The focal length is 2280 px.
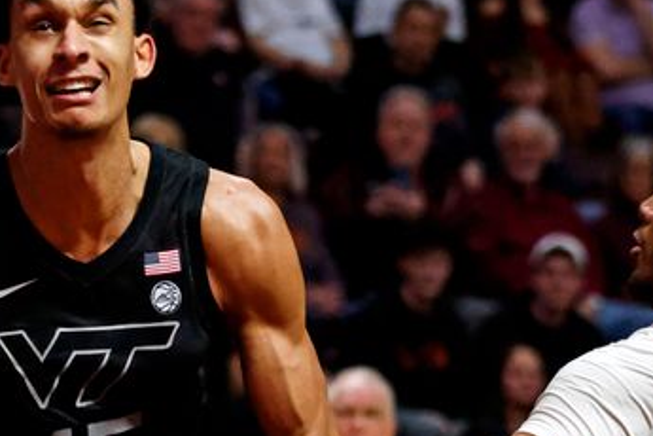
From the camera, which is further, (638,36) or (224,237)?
(638,36)

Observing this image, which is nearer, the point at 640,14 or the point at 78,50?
the point at 78,50

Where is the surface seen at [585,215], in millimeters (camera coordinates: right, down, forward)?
(1374, -13, 12199)

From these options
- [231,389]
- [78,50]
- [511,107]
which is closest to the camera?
[78,50]

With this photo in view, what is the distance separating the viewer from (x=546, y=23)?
42.6 ft

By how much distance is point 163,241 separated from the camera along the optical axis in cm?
463

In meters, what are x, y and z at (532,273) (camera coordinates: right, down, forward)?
(0.97, 0.26, 10.78)

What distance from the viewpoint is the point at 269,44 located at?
12243 millimetres

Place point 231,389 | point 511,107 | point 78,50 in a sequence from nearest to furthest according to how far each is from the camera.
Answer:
point 78,50 → point 231,389 → point 511,107

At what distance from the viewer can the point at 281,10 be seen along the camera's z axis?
488 inches

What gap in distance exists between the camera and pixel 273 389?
4689 mm

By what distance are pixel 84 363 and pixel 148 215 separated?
1.14 feet

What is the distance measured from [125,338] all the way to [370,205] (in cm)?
677

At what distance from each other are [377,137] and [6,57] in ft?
23.1

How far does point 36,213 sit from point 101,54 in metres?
0.35

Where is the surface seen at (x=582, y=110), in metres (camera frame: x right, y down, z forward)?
(1.41, -0.59, 12.78)

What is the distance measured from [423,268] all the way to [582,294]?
0.75m

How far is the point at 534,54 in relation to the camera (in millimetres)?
12582

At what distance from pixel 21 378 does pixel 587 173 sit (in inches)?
332

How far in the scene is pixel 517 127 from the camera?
1159 centimetres

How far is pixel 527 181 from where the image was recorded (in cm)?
1149

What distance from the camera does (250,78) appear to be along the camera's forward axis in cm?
1195

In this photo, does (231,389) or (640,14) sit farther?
(640,14)
